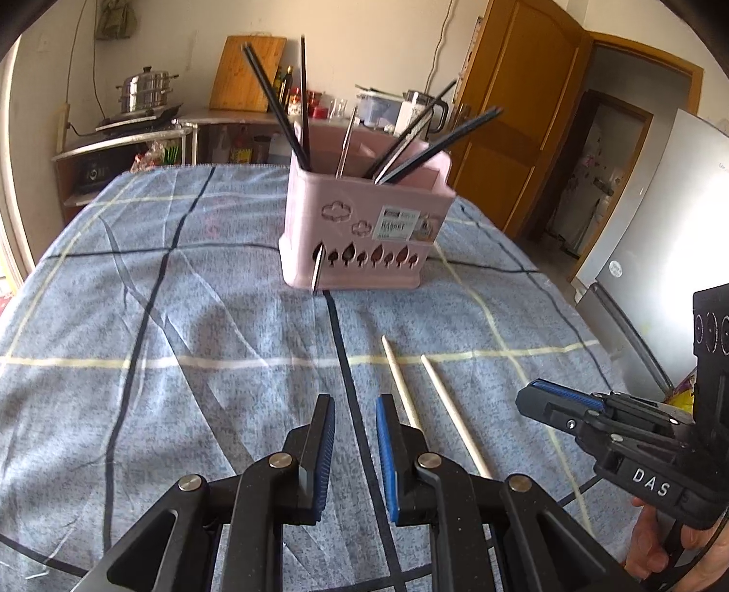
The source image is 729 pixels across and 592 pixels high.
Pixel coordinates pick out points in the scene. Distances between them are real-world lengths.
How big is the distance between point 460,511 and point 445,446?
0.144m

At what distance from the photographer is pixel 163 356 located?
177 millimetres

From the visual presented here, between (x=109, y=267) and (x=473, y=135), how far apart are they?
1.575m

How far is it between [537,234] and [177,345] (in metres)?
3.597

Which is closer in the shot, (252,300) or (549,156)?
(252,300)

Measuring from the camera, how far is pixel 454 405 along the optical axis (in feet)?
0.694

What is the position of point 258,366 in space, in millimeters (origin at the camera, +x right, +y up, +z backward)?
(-74, -49, -196)

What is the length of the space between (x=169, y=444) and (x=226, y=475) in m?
0.040

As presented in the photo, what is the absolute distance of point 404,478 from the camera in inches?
2.68

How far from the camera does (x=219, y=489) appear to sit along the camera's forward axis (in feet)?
0.206

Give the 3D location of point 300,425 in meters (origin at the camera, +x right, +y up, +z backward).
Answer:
(-0.040, -0.080, -0.171)

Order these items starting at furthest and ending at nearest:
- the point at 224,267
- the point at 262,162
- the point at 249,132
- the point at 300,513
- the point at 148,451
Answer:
the point at 262,162, the point at 249,132, the point at 224,267, the point at 148,451, the point at 300,513

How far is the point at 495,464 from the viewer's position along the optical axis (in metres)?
0.177

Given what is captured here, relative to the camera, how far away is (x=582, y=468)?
0.591ft

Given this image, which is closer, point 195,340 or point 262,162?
point 195,340

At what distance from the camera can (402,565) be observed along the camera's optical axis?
11.4 centimetres

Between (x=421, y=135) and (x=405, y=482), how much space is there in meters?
1.374

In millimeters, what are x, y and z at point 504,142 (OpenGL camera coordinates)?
(763, 862, -1357)

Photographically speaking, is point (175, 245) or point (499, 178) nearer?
point (175, 245)

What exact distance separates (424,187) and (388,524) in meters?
0.295

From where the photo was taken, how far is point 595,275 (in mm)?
2167

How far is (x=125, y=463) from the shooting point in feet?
0.365

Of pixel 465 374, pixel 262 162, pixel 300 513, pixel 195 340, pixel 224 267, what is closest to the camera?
pixel 300 513
